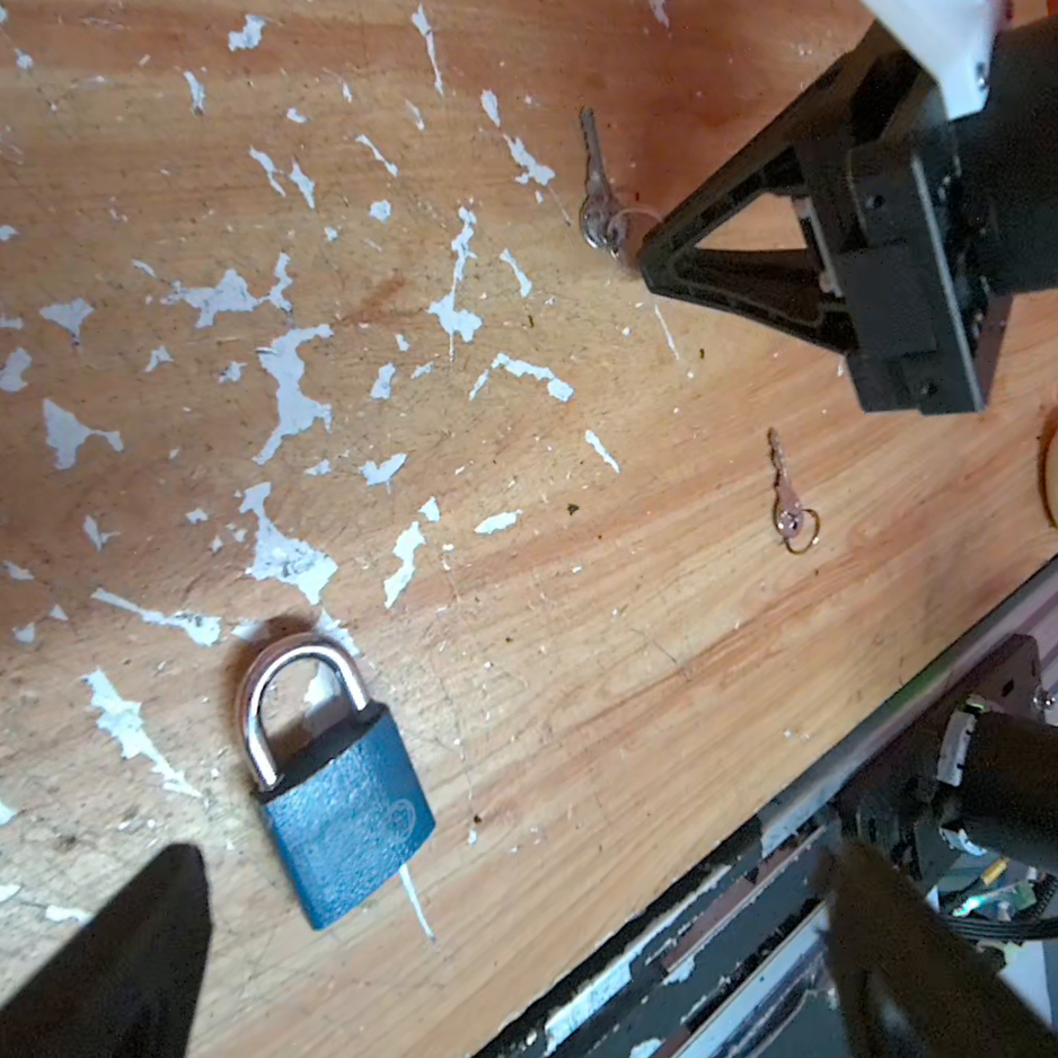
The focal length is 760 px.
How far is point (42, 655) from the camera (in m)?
0.161
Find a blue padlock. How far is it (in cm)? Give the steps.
Location: (347, 809)
Endpoints: (278, 640), (377, 887)
Span in pixels = √((377 − 278)² + (887 − 640)²) = 266 px
Real span ≈ 6.3 cm
Depth = focal length × real span / span in pixels = 760 × 6.3 / 266 = 18.0 cm
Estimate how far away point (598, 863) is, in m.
0.251
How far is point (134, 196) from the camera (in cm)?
17.3
